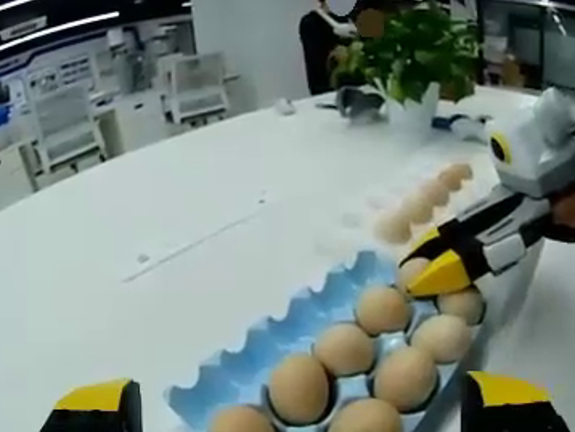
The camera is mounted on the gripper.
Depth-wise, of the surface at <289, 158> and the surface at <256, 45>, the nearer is the surface at <289, 158>.
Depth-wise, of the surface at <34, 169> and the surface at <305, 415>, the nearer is the surface at <305, 415>.
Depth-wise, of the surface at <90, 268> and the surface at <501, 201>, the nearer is the surface at <501, 201>.
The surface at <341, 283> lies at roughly 308 millimeters from the camera.
